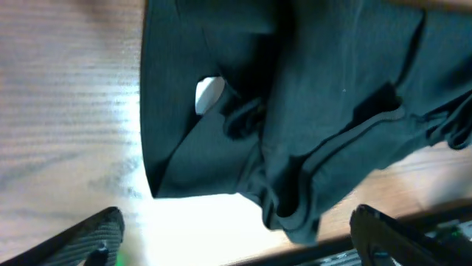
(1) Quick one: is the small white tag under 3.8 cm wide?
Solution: Yes.
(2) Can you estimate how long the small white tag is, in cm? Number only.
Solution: 3.0
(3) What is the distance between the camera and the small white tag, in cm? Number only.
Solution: 18.2
